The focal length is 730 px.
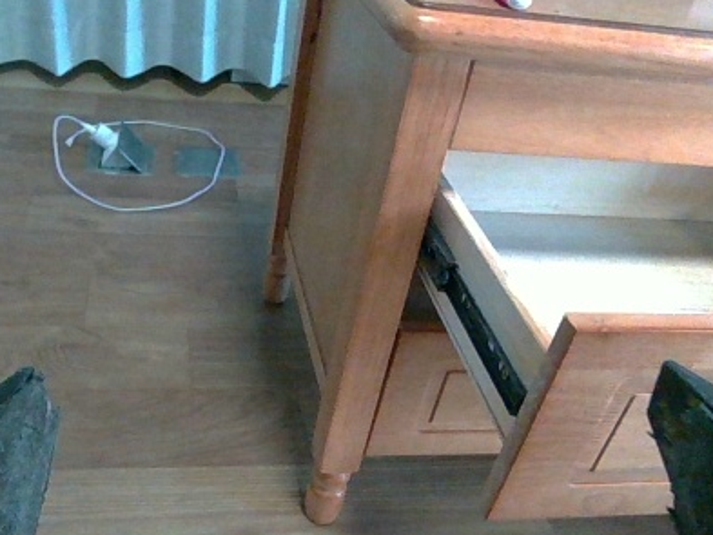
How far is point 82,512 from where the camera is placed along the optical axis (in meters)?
0.67

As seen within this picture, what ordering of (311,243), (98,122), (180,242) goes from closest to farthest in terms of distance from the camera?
(311,243), (180,242), (98,122)

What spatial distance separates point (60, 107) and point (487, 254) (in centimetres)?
117.3

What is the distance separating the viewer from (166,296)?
958 millimetres

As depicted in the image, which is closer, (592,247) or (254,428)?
(592,247)

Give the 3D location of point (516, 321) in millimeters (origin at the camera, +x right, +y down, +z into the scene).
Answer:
(87, 30, 411)

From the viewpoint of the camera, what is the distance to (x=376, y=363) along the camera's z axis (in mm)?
579

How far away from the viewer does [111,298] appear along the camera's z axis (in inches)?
36.67

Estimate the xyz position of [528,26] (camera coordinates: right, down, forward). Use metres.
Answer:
(0.098, -0.139, 0.427)

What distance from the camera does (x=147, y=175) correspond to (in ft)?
3.99

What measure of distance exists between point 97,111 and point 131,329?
66.9cm

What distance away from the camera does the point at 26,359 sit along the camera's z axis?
81.1 centimetres

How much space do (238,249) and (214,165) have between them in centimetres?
27.0

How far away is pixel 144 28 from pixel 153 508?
3.442 feet

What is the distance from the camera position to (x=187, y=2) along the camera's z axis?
1.40 metres

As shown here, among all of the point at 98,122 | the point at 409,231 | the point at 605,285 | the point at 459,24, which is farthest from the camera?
the point at 98,122

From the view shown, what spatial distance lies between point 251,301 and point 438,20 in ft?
2.07

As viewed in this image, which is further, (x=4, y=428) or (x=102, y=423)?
(x=102, y=423)

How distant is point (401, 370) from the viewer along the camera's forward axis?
590mm

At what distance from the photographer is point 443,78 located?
44.1cm

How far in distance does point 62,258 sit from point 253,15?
2.371ft

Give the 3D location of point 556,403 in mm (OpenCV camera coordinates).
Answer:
(97, 67, 370)

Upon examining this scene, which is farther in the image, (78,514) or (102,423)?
(102,423)
